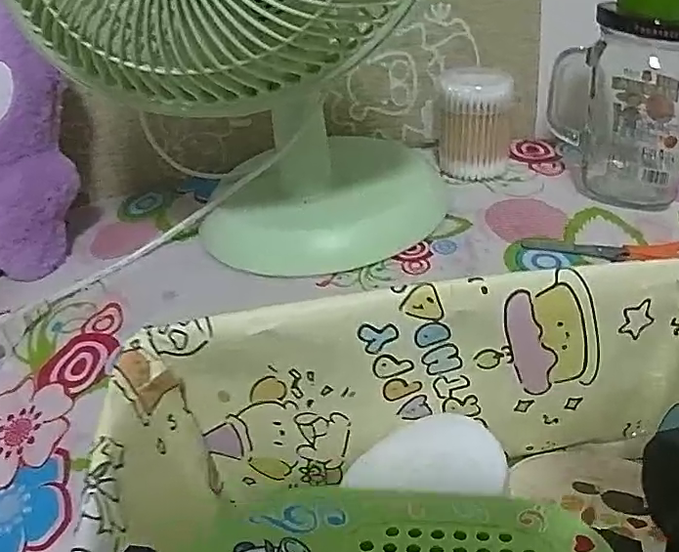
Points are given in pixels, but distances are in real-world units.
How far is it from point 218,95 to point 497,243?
19.3 centimetres

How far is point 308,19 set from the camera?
0.829ft

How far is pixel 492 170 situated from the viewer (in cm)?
44.5

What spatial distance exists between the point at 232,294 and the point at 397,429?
19.3 cm

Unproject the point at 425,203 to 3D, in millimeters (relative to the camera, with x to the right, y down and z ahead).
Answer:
(56, -49, 396)

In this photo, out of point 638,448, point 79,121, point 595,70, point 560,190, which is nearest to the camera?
point 638,448

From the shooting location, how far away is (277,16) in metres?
0.248

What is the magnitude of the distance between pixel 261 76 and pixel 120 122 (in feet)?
0.808

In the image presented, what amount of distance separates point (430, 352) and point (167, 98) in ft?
0.652

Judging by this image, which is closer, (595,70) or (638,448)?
(638,448)

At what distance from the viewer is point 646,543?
0.501ft

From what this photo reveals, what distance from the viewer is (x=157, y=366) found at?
0.564 ft

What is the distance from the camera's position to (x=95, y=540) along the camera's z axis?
11.8 centimetres

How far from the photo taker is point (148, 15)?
24.3 cm

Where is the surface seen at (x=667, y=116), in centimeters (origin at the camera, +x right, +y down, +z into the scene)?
(21.6, -11.7, 35.5)

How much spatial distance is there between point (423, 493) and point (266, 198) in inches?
12.25

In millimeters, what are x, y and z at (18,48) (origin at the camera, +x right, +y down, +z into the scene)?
(-235, -176, 375)

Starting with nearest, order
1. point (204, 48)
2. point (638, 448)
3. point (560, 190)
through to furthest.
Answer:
point (638, 448)
point (204, 48)
point (560, 190)

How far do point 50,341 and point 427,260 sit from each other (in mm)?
241

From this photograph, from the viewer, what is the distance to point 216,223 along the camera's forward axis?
40.3 cm

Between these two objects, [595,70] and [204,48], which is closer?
[204,48]

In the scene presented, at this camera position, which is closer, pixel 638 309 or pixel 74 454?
pixel 638 309

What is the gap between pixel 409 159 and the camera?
43.4 cm
